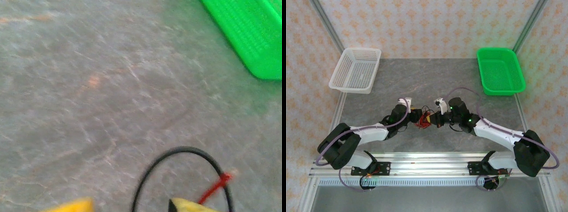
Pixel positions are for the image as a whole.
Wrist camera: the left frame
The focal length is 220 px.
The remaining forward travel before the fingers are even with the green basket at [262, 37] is 14 inches.
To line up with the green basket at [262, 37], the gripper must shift right.
